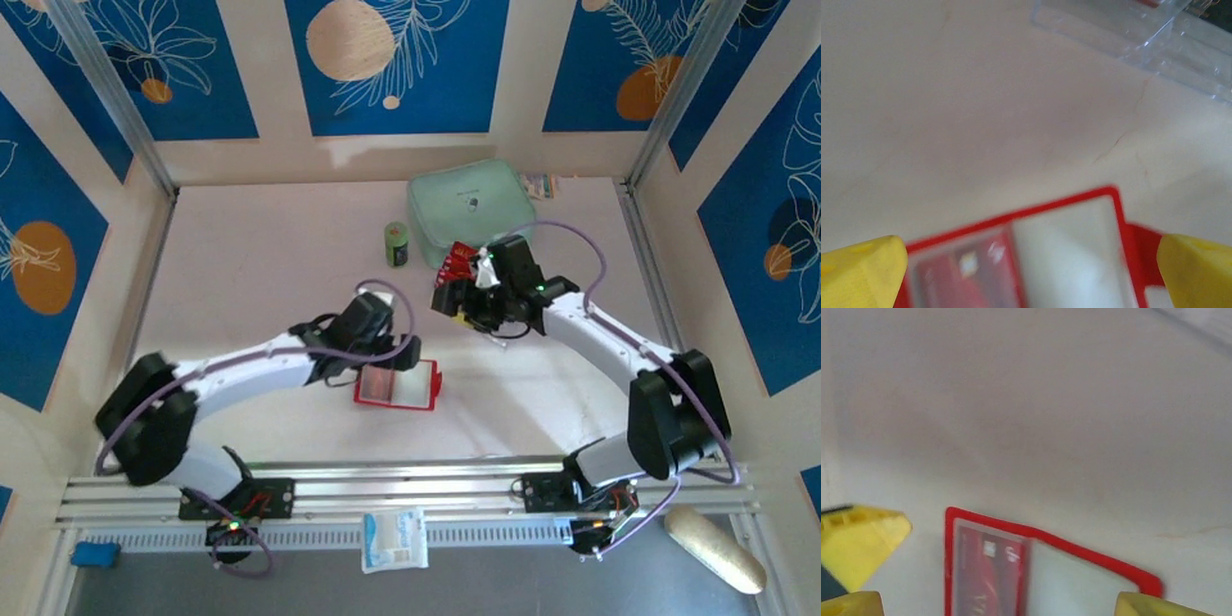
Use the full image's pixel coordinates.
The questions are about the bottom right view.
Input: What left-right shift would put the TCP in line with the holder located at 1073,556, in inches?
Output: Roughly 1.8 inches right.
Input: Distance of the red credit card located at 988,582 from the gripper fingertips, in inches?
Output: My estimate: 7.3 inches.
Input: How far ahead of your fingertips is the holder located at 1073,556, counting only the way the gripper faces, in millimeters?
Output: Around 117 millimeters to go.
